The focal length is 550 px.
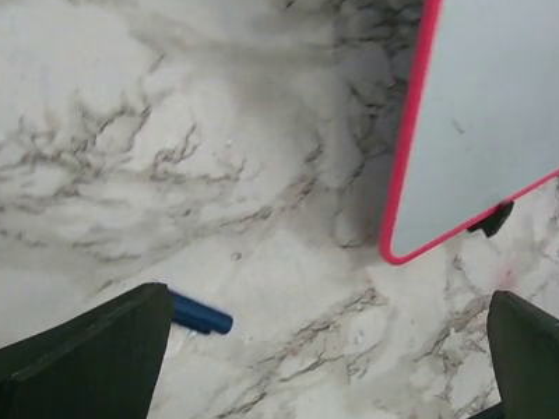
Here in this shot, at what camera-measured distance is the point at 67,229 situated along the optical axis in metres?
0.247

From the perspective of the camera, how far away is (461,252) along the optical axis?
1.308ft

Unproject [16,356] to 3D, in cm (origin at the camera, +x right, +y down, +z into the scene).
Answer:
(-4.6, 2.6, 10.1)

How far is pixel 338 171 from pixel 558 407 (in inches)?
9.66

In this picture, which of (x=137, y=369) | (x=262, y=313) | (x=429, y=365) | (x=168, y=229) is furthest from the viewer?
(x=429, y=365)

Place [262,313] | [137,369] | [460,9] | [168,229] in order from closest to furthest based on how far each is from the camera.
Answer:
[137,369] < [460,9] < [168,229] < [262,313]

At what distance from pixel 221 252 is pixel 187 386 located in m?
0.069

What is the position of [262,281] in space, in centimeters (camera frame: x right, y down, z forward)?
(-0.9, 3.9, 30.1)

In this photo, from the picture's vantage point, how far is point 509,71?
0.958ft

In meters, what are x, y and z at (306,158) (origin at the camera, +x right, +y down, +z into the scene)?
(0.016, -0.029, 0.318)

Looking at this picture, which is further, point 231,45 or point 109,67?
point 231,45

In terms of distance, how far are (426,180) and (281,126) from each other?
0.086 metres

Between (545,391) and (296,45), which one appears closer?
(545,391)

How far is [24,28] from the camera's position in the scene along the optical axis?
0.783ft

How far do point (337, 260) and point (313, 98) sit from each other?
0.097 meters

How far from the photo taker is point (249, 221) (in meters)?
0.297

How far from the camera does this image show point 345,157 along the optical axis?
1.096 feet

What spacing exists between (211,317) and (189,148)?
0.277ft

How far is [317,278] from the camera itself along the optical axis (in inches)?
12.69

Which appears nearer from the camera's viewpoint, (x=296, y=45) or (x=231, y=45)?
(x=231, y=45)

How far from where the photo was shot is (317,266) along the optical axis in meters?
0.322

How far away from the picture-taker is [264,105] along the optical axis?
302 millimetres

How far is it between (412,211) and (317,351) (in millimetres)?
101
